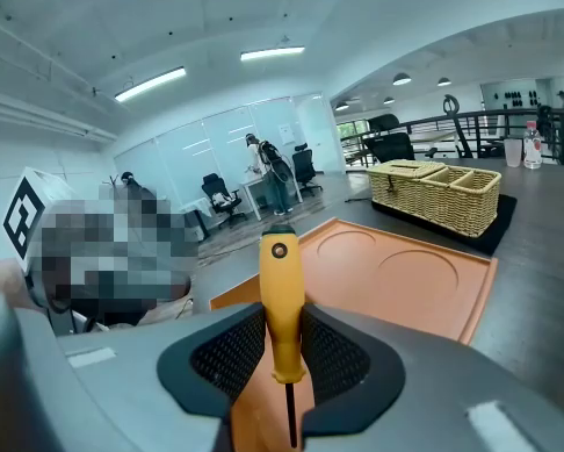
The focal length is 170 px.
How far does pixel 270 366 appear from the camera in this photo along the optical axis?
162 millimetres

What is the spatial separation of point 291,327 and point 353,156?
501.8cm

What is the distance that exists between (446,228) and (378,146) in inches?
62.24

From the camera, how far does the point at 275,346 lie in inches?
4.13

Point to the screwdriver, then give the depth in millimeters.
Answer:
[282, 300], 100 millimeters

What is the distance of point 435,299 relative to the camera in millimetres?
114

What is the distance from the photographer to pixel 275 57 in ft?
9.75

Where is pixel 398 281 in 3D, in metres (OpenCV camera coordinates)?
(0.115, 0.056, 0.150)

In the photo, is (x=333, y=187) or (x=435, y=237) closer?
(x=435, y=237)

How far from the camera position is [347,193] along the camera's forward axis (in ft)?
10.05

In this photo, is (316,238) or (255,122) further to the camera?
(255,122)

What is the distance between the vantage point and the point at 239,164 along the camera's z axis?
3590 millimetres

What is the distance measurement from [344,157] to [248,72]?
310.2cm

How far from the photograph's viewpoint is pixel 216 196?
3.40 m

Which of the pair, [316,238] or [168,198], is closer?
[316,238]

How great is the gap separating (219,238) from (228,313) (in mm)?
3049

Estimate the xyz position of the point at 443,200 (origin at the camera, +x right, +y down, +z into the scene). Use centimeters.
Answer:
(29.9, -4.5, 24.9)

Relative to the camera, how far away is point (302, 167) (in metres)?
3.59
